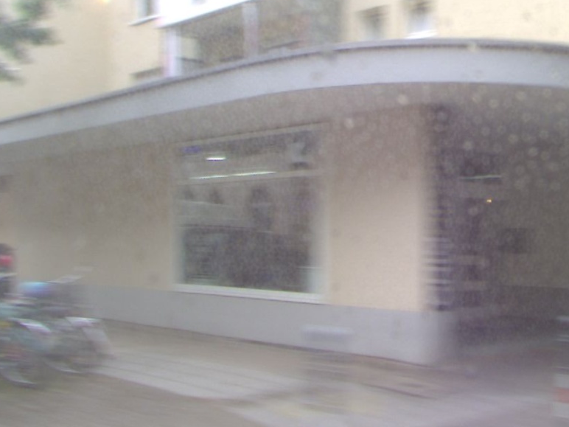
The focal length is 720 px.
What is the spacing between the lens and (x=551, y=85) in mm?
6966

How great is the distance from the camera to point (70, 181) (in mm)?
14886

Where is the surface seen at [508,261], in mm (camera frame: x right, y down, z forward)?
(3970, 816, 12367)

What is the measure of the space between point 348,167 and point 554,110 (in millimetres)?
2666

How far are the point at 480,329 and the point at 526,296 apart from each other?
5.80ft

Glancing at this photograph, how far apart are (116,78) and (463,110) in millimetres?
16318

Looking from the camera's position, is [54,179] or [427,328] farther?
[54,179]

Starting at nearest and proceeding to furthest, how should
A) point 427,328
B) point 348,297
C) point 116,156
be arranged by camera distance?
point 427,328 < point 348,297 < point 116,156

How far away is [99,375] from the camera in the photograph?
8.32 meters

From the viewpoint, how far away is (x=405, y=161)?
859 cm

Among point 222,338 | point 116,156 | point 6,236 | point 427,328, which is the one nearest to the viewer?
point 427,328

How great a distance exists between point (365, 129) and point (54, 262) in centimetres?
853

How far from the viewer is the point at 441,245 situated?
8.43 meters

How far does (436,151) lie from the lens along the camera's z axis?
329 inches

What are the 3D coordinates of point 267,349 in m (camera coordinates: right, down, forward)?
(-0.20, 1.74, 9.80)

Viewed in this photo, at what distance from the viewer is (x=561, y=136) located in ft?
33.9

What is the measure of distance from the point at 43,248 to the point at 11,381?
818cm

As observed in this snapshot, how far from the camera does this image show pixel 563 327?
37.0ft

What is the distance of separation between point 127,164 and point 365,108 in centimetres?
588

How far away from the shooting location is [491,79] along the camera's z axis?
22.9ft

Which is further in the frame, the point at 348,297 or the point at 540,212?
the point at 540,212

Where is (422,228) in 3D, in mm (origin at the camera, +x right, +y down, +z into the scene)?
(1631, 166, 8375)
